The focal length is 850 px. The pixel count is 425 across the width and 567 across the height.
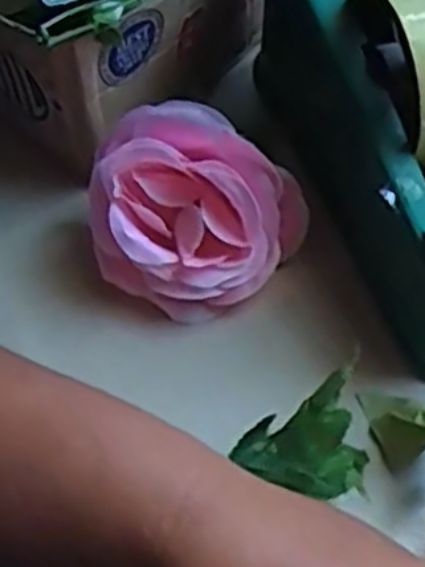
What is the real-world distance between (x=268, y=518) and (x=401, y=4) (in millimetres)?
200

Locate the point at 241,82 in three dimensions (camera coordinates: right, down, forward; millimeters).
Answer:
(16, -111, 461)

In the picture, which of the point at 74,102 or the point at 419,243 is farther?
the point at 74,102

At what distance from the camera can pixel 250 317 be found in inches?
14.84

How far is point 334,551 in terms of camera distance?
0.876ft

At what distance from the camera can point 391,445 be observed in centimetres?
33.9

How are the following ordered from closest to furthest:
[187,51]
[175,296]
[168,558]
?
1. [168,558]
2. [175,296]
3. [187,51]

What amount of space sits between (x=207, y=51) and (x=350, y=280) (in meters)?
0.142

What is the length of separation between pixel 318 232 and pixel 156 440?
132 mm

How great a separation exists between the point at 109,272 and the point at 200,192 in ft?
0.178

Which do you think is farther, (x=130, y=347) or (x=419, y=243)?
(x=130, y=347)

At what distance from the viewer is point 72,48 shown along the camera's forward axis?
345mm

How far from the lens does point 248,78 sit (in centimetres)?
46.1

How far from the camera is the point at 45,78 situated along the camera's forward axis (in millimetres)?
369

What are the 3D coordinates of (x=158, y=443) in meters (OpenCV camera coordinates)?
(-0.018, 0.051, 0.288)

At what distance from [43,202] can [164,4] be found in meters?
0.111

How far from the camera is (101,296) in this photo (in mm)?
379

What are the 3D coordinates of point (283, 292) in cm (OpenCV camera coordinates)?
(3.1, 0.3, 37.8)

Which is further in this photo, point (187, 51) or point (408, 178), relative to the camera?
point (187, 51)

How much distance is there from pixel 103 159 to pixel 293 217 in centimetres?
8.6

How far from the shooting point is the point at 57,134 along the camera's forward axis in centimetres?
40.0

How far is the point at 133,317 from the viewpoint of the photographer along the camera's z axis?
14.85 inches

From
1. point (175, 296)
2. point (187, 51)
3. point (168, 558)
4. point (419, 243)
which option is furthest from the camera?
point (187, 51)
